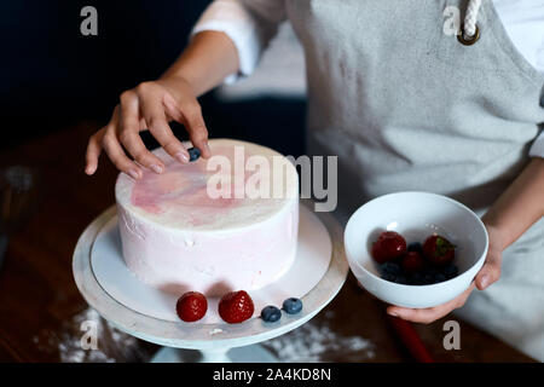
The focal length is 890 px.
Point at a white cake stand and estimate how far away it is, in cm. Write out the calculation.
Pixel: (215, 330)
Edge pixels: (92, 306), (341, 287)
Apparent size = sqrt((341 - 92)^2 + (306 - 287)^2) = 250 px
Real size: about 25.9 cm
Distance = focal length * real size / apparent size = 890 * 25.9 / 250 = 92.2 cm
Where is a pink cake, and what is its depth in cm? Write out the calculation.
Pixel: (209, 221)
Edge pixels: (122, 238), (296, 202)
Apparent size = sqrt((296 - 122)^2 + (238 - 202)^2) = 178 px
Real size: about 19.0 cm
Distance = focal length * real size / apparent size = 890 * 19.0 / 178 = 95.0 cm
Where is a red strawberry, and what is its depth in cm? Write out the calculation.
Pixel: (236, 307)
Edge pixels: (219, 313), (252, 300)
Apparent size = sqrt((252 - 219)^2 + (313 - 300)^2) = 35 px
Real size: about 3.6 cm
Distance = focal length * real size / apparent size = 890 * 3.6 / 35 = 91.5 cm
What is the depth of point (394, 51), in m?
1.018
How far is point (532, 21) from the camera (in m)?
0.960
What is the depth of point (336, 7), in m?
1.026
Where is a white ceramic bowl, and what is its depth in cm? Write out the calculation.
Pixel: (416, 230)
Edge pixels: (345, 242), (487, 246)
Apparent size = sqrt((487 - 345)^2 + (246 - 242)^2) = 142 px
Real size: about 15.8 cm
Distance = focal length * real size / apparent size = 890 * 15.8 / 142 = 99.0 cm
